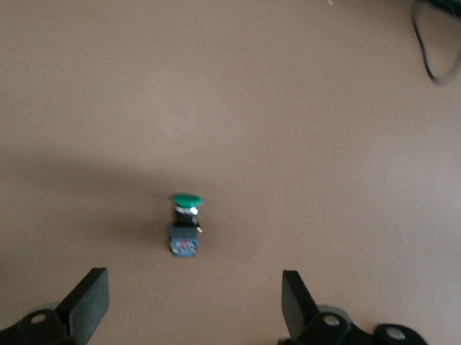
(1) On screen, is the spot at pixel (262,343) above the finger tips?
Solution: No.
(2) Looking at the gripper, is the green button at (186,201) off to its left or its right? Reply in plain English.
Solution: Aligning the TCP with the green button at (186,201) requires a shift to the left.
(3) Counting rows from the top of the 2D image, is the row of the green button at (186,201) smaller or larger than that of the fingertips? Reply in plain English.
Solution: The row number is smaller for the green button at (186,201).
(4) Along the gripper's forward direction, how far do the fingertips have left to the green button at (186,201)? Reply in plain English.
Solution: The forward distance from the fingertips along the approach axis to the green button at (186,201) is 218 millimeters.
